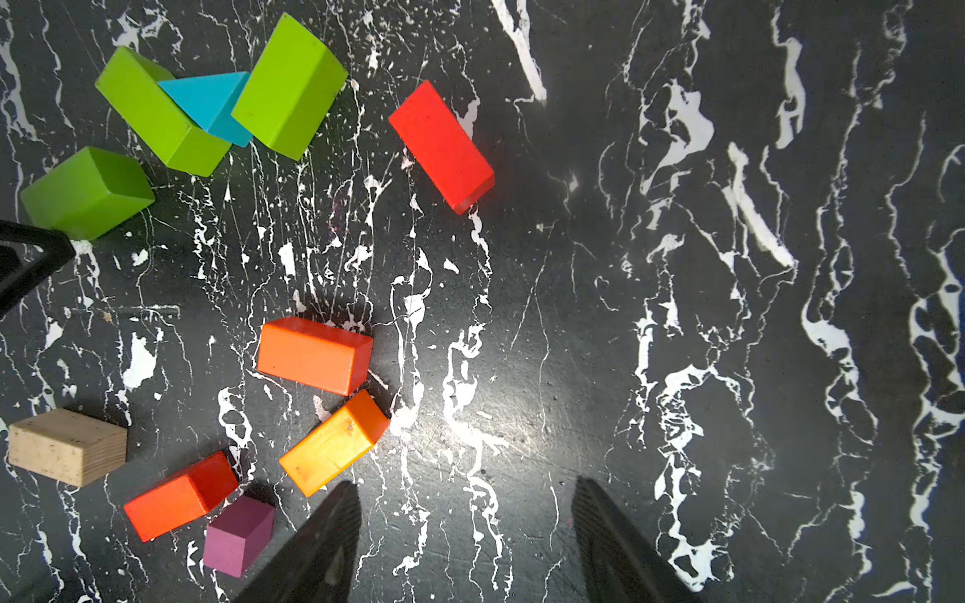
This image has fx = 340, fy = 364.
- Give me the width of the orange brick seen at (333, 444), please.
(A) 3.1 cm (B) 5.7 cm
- (A)
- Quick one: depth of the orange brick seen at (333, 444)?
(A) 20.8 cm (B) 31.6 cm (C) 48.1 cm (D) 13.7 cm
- (A)
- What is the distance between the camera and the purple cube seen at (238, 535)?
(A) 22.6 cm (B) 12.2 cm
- (A)
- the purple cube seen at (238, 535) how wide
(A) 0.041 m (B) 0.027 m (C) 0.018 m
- (A)
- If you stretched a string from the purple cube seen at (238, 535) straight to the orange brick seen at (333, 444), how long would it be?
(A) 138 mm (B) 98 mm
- (B)
